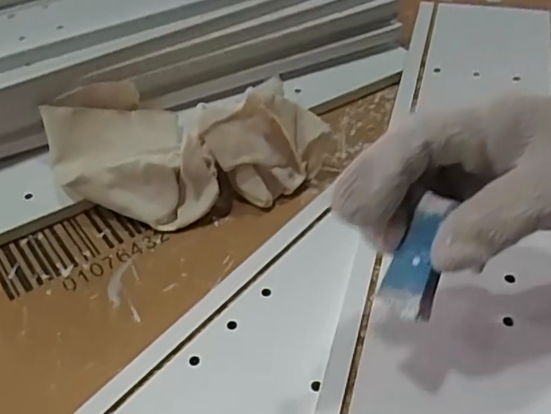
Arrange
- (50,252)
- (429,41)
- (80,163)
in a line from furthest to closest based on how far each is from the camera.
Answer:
(429,41)
(80,163)
(50,252)

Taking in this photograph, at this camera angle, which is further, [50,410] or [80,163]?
[80,163]

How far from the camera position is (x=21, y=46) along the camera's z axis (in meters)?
0.477

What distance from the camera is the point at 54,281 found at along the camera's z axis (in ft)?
1.353

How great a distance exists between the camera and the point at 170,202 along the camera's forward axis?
438 mm

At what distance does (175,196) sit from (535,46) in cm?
39.6

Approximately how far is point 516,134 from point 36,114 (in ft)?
1.186

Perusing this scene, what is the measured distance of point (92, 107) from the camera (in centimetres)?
49.1

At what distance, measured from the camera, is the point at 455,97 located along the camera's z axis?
62.6cm

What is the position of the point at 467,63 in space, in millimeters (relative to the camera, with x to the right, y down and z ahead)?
(189, -142, 607)

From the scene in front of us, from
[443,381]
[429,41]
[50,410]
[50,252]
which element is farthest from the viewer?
[429,41]

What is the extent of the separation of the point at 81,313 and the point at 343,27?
1.158ft

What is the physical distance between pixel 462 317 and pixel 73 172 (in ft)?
1.020

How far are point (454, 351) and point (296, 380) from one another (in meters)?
0.088

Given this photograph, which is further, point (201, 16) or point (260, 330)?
point (201, 16)

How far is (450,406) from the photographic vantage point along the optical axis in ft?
0.993

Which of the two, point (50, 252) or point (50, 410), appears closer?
point (50, 410)

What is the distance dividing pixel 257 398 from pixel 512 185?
0.561 feet

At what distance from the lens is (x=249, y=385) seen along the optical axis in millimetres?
326

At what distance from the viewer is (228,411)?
1.028 ft

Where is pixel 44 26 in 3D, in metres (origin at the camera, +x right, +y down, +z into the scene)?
(-0.197, -0.153, 0.506)

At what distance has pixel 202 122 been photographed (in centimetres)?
42.8

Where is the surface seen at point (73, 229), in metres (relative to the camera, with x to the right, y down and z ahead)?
(-0.154, 0.018, 0.444)
